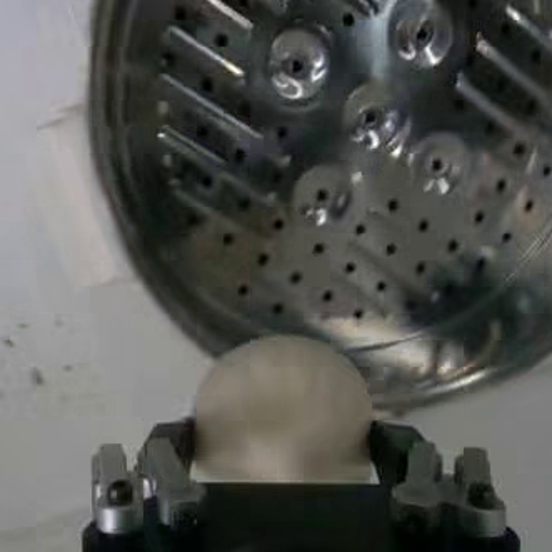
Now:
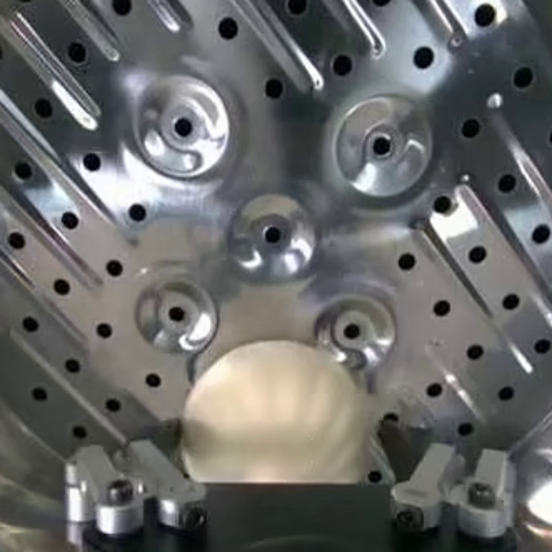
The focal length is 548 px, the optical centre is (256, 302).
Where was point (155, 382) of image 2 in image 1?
[320, 249]
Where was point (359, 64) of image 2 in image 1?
out of view
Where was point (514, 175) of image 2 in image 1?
[508, 21]
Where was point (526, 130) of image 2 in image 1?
out of view
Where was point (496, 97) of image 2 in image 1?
out of view
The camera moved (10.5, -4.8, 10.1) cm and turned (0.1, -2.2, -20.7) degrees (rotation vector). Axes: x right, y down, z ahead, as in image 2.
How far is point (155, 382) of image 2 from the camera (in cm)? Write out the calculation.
Same point in image 1: (320, 249)
Lens distortion: small
With the camera's turn undone = (320, 249) rotated by (-0.1, 2.2, 20.7) degrees = (356, 280)
Parallax in x = 356 - 155 = 201 px
Pixels from centre = 356 - 256 = 100 px
Depth = (focal length * move right - pixels from centre * move ahead) / parallax = (548 * 10.5 - 100 * 10.1) / 201 = (5754 - 1010) / 201 = 4744 / 201 = 23.6 cm
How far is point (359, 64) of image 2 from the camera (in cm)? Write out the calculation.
Same point in image 1: out of view, so can't triangulate
Depth by eye ~ 18.9 cm
